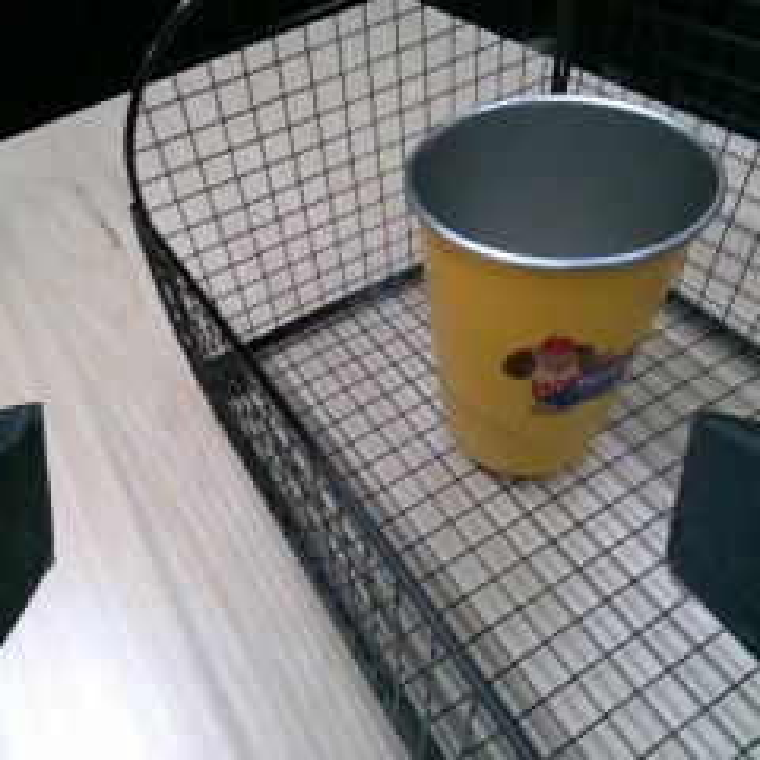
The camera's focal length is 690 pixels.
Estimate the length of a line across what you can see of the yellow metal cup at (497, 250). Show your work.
Real span ≈ 7.8 cm
Edge pixels: (410, 204), (647, 330)
Span in pixels = sqrt((647 - 410)^2 + (330 - 204)^2) = 268 px
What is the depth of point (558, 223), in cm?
24.9
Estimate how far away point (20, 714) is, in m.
0.236
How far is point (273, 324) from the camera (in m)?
0.348
